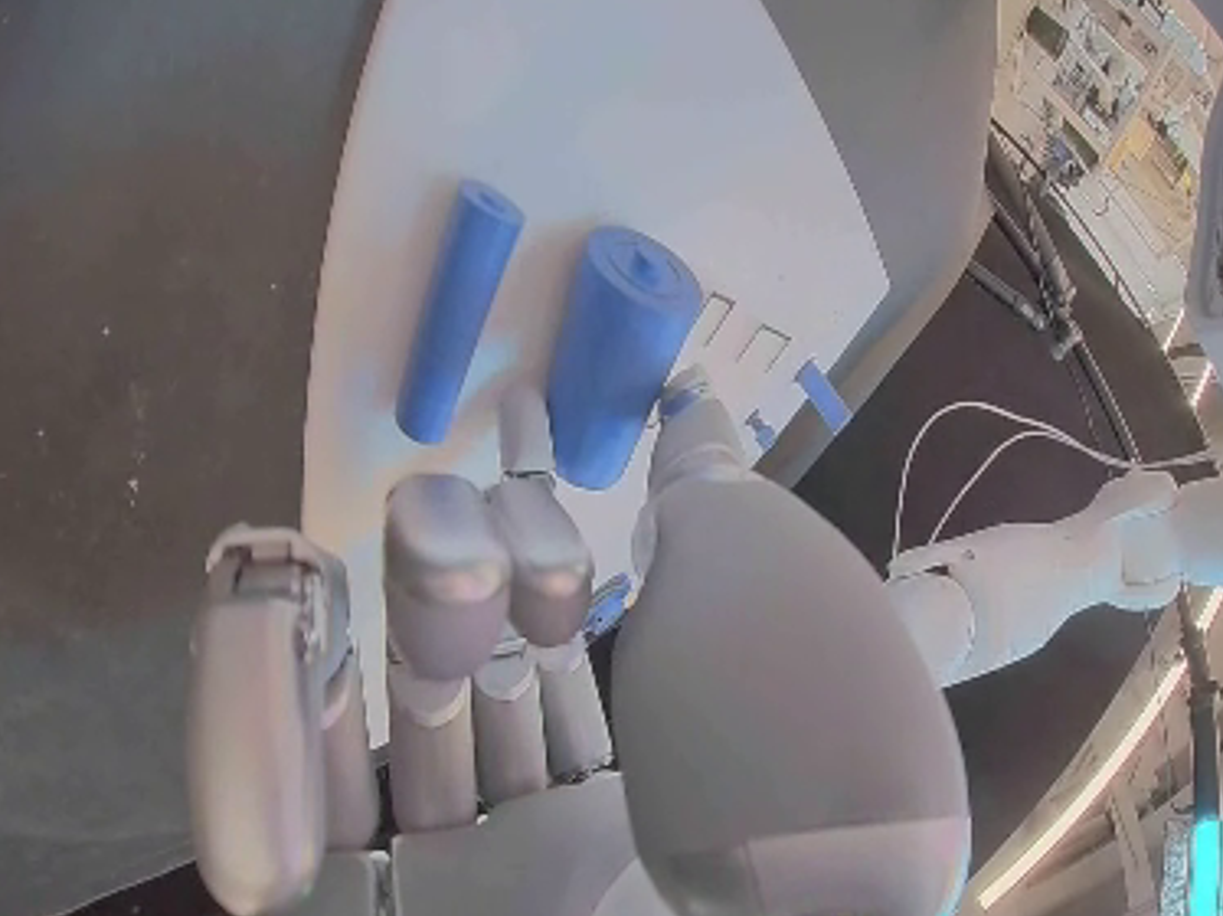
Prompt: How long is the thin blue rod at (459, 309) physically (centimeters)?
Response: Estimated 4.9 cm.

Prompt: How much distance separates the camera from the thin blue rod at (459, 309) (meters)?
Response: The camera is 0.083 m from the thin blue rod at (459, 309).

